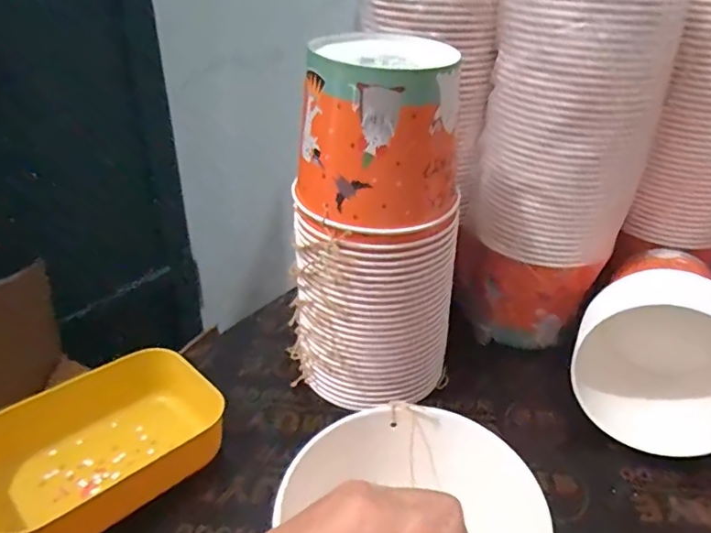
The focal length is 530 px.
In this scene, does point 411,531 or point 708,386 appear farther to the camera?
point 708,386

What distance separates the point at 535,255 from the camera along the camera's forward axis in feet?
1.950

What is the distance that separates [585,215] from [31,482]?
587 mm

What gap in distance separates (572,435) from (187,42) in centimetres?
104.6

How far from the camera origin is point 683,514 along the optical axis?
0.461m

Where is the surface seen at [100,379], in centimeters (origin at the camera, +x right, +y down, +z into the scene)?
(-25.0, 11.2, 54.6)

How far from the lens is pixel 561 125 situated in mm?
513

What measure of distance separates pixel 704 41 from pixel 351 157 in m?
0.389

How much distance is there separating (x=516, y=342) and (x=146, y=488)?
441mm

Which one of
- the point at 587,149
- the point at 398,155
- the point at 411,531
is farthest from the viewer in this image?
the point at 587,149

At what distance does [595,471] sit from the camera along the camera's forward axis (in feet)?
1.650

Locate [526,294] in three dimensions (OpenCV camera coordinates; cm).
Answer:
(20.5, 3.3, 62.2)

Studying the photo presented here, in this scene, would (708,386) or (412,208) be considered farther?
(708,386)

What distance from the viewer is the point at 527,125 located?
1.732 feet

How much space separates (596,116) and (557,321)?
257 mm

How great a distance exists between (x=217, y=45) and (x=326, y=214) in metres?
0.877

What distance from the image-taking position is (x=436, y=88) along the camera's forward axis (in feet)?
1.367

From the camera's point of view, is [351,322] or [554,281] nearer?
[351,322]

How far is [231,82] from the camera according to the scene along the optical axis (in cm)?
131.0

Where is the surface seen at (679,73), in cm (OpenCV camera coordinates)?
(33.8, -20.1, 52.9)

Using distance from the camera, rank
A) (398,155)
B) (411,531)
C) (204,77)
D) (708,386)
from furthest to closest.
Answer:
(204,77) → (708,386) → (398,155) → (411,531)

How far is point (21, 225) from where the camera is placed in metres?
0.347

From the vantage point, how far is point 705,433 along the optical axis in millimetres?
483
